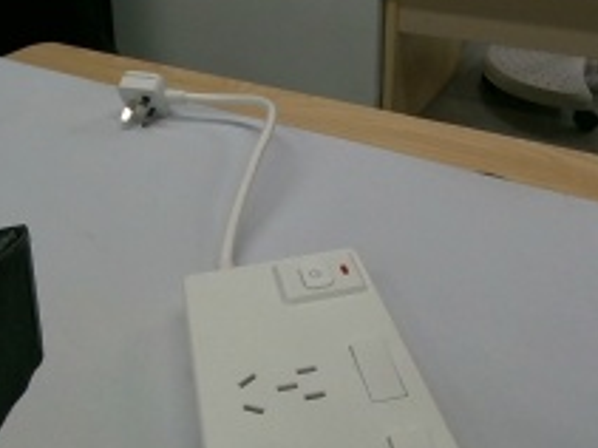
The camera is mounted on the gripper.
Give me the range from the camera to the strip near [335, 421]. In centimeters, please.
22.0 cm
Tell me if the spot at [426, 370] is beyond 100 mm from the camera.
Yes
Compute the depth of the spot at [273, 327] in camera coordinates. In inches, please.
10.1 in
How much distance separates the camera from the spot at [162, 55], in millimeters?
1766 mm
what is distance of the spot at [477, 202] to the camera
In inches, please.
14.6 in
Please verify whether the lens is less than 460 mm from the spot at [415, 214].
Yes
